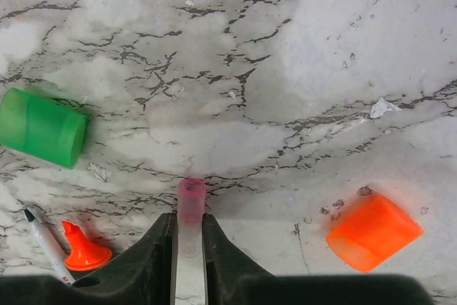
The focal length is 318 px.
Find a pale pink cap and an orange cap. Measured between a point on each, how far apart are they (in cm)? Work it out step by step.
Pale pink cap: at (190, 192), depth ≈ 14.5 cm
Orange cap: at (372, 231), depth ≈ 13.6 cm
Offset in the image plane ≈ 8.1 cm
Depth offset = 14.5 - 13.6 = 0.9 cm
Distance = √(offset in the image plane² + depth offset²) = √(8.1² + 0.9²) = 8.1 cm
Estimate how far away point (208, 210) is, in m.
0.155
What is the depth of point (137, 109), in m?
0.132
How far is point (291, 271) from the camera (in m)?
0.170
